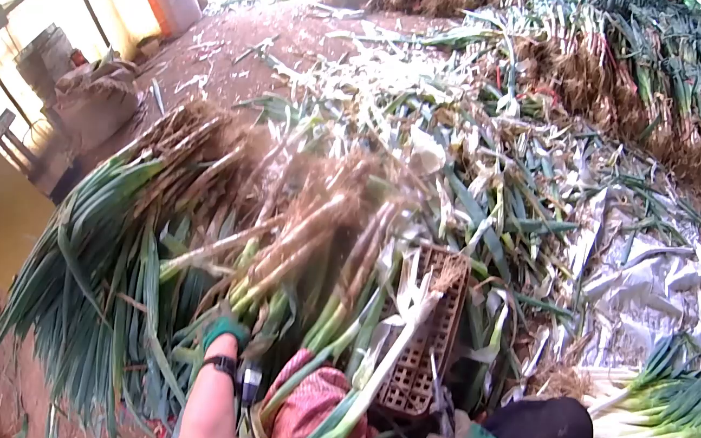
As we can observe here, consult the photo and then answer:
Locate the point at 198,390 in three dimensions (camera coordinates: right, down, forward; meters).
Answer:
(-0.210, 0.227, 0.376)

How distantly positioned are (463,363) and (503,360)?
5.69 inches

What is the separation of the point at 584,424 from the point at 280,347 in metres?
0.590

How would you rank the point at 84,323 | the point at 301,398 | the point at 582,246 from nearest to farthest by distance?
the point at 301,398
the point at 84,323
the point at 582,246

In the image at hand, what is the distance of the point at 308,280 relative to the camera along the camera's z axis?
27.09 inches

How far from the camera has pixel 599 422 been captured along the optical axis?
56.4 cm

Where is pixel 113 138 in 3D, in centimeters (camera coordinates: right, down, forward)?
(-133.9, -51.0, 152.0)

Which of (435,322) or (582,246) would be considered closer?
(435,322)

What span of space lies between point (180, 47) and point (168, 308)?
2166 millimetres

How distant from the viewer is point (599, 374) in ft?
2.350

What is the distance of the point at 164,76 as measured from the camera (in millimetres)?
1821

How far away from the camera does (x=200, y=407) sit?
1.118 feet

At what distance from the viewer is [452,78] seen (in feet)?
4.560

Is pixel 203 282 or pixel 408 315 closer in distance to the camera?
pixel 408 315

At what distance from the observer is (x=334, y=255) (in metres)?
0.770

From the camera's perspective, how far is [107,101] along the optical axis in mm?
1379

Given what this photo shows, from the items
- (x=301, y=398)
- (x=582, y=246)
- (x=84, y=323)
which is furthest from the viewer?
(x=582, y=246)

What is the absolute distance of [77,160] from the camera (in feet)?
4.826

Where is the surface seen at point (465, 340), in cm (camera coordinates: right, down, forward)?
(31.7, 32.6, 83.2)

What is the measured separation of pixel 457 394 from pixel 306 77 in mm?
1470

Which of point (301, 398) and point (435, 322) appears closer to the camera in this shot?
point (301, 398)

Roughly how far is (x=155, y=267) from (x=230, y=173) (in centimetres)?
34.4

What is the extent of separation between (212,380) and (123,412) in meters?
0.552
